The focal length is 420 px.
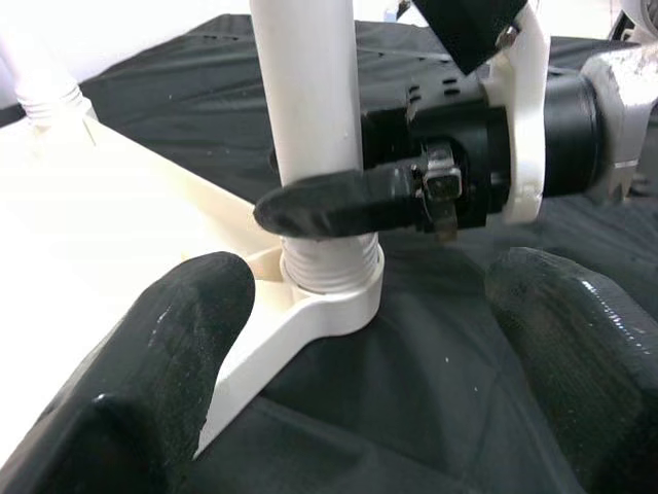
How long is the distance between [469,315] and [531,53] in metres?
0.152

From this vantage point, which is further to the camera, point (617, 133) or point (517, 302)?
point (617, 133)

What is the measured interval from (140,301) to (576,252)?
0.258 meters

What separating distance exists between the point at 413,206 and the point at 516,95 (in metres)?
0.047

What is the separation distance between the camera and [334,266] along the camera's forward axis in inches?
7.64

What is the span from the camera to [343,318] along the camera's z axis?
21.7cm

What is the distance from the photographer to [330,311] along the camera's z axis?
21.0 centimetres

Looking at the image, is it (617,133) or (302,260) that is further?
(302,260)

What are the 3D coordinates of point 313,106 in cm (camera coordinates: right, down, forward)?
(-0.7, -4.7, 14.4)

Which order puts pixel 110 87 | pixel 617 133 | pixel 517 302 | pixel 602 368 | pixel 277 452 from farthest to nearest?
1. pixel 110 87
2. pixel 277 452
3. pixel 617 133
4. pixel 517 302
5. pixel 602 368

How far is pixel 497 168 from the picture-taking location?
0.145 meters

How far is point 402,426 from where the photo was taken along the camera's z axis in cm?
19.5

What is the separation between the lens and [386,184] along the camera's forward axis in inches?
5.61

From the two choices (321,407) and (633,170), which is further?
(321,407)

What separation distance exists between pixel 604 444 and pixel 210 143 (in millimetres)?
394

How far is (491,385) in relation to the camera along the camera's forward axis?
0.202 metres

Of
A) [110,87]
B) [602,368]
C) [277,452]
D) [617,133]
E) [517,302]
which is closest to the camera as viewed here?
[602,368]

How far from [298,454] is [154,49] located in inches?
24.44

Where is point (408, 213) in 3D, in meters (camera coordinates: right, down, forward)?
(0.026, -0.011, 0.146)

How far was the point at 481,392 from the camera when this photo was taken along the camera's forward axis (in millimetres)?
200

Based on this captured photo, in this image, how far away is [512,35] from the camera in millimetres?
112

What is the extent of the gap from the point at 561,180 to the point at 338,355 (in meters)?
0.135

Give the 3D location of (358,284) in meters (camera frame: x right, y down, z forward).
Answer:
(0.012, 0.020, 0.206)
